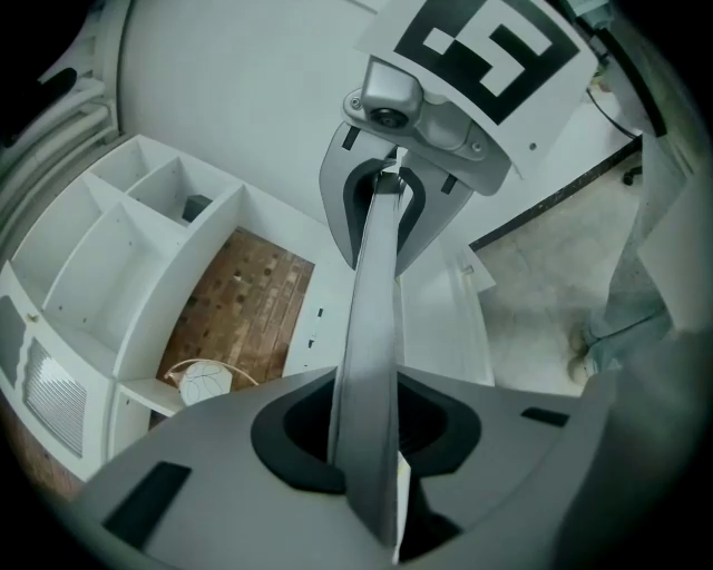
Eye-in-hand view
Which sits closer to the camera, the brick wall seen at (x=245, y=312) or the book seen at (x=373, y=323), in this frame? It looks like the book is nearer.
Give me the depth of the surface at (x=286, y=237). Roughly 71.3 centimetres from the viewpoint.
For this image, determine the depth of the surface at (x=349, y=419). The camera is 6.0 centimetres from the surface at (x=349, y=419).
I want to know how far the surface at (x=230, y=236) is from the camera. That's 67.7 centimetres.
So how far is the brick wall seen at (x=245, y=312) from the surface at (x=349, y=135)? Roughly 73.6 centimetres.
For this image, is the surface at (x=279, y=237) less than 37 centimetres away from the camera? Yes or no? no
